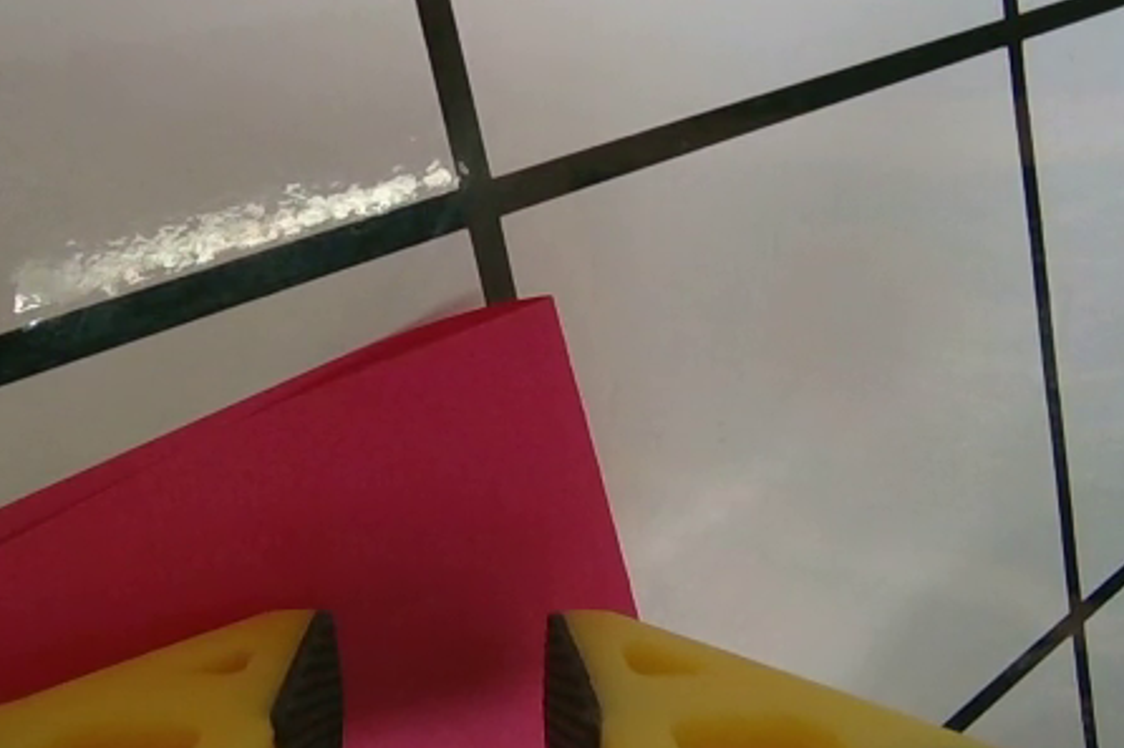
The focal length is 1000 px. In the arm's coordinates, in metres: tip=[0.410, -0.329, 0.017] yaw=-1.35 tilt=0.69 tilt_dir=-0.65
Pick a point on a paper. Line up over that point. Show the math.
Paper: pixel (376, 492)
Going straight down, the gripper lands at: (410, 638)
Error right in the picture ~ -0.004 m
Error up in the picture ~ 0.015 m
Picture right, in the arm's axes = (cos(yaw), sin(yaw)) = (cos(-1.35), sin(-1.35)) = (0.219, -0.976)
Picture up, in the arm's axes = (-sin(yaw), cos(yaw)) = (0.976, 0.219)
Move = error right * picture right + error up * picture up = -0.004 * (0.219, -0.976) + 0.015 * (0.976, 0.219) = (0.014, 0.007) m
Target = tip + move = (0.410, -0.329) + (0.014, 0.007) = (0.424, -0.322) m
Length of the move = sqrt(0.014**2 + 0.007**2) = 0.016 m
Lined up already (within 0.02 m)? 0.016 < 0.02, so yes
